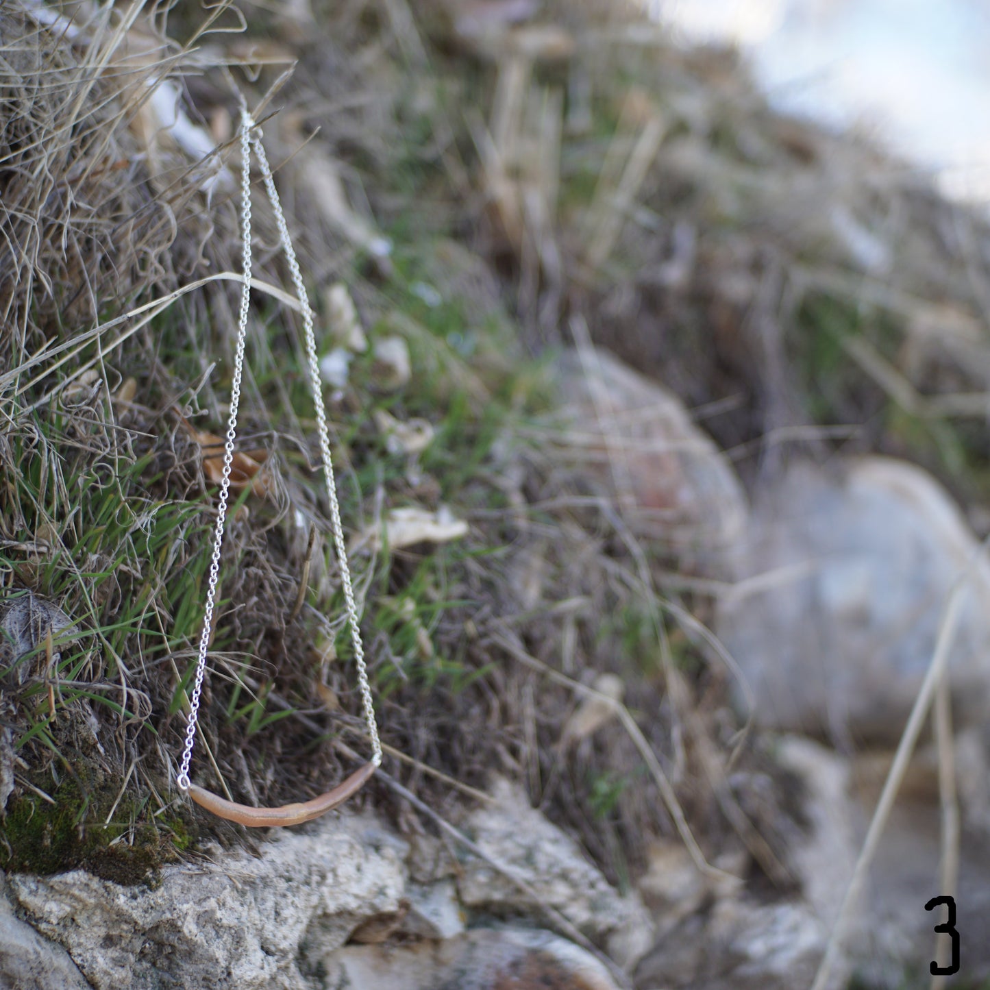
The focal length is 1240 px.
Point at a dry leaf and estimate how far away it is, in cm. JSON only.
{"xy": [411, 529], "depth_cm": 42.7}
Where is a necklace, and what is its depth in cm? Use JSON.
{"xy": [335, 512], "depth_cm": 38.9}
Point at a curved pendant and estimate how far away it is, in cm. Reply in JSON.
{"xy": [284, 811], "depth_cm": 36.0}
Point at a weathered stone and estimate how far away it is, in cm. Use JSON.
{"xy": [651, 456], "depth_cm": 52.9}
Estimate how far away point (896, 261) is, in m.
0.70
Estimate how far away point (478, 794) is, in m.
0.41
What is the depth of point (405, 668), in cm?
41.6
